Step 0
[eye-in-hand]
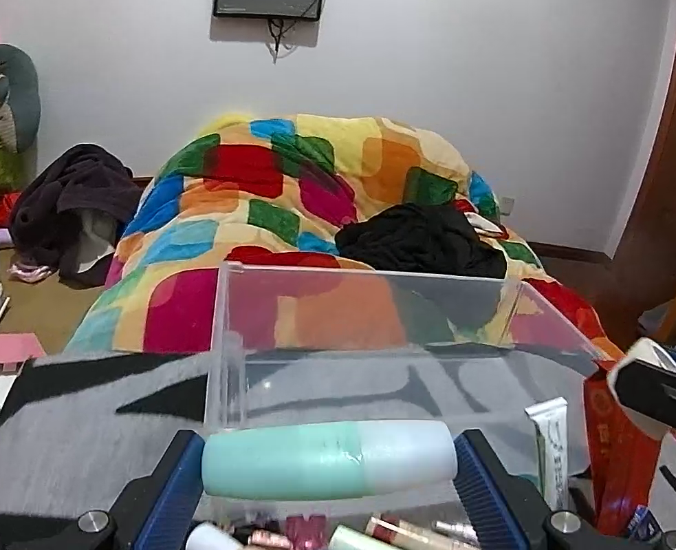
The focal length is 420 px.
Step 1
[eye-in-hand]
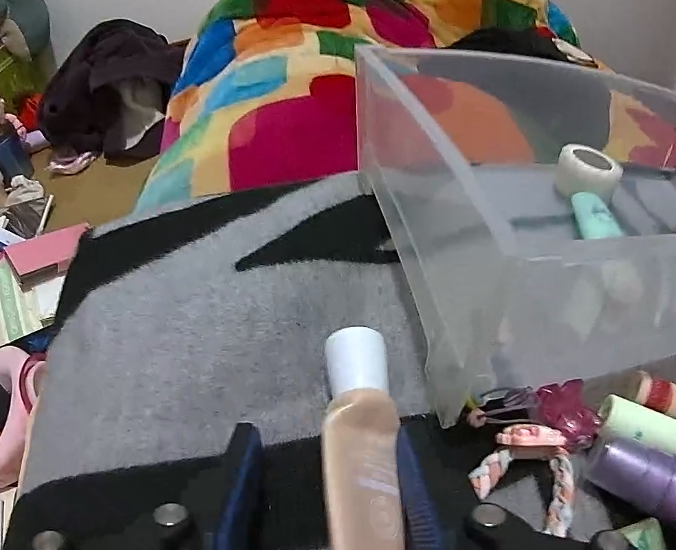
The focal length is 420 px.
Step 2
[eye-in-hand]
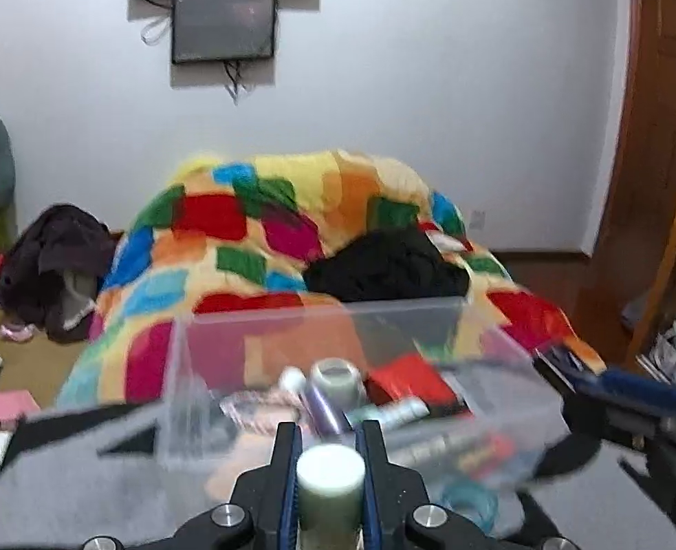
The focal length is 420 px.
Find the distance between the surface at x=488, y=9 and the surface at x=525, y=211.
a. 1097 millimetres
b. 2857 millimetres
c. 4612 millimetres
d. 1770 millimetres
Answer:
a.
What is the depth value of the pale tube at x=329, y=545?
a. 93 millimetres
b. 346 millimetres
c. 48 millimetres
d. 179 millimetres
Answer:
a.
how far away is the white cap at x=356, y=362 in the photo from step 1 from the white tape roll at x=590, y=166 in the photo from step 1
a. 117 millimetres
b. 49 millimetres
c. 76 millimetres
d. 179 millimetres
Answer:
d.
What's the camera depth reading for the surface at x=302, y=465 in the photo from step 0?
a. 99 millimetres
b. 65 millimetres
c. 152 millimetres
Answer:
a.
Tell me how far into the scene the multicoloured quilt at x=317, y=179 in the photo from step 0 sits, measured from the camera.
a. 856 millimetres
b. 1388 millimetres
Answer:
a.
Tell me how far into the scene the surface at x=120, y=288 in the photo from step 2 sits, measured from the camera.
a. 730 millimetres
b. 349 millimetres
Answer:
a.
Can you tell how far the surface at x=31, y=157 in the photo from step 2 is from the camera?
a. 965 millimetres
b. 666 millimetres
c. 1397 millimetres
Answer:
c.
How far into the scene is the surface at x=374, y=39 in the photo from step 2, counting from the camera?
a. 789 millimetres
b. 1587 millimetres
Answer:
b.
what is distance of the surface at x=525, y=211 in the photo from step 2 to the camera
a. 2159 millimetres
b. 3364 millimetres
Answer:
a.
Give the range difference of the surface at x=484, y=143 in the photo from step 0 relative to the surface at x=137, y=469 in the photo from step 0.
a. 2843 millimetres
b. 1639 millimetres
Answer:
b.
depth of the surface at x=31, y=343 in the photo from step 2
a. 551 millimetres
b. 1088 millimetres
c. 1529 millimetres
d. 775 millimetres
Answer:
d.
